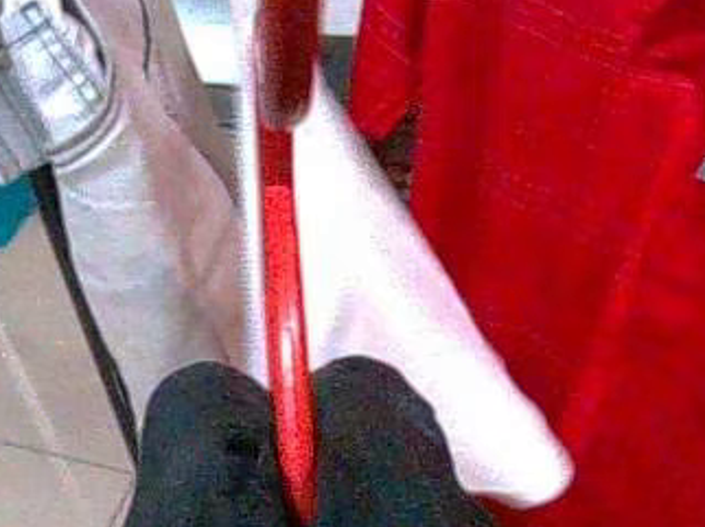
(1) what's the real distance the spot at 649,333 to the spot at 117,162
Solution: approx. 26.3 centimetres
(2) Of the two, the spot at 443,57 and the spot at 117,162, which one is farther back?
Solution: the spot at 443,57
(3) Check whether the spot at 690,160 lies at a greater depth than the spot at 123,147. True or false?
Solution: true
(4) Find the depth of the spot at 633,392.
Solution: approx. 46.7 centimetres
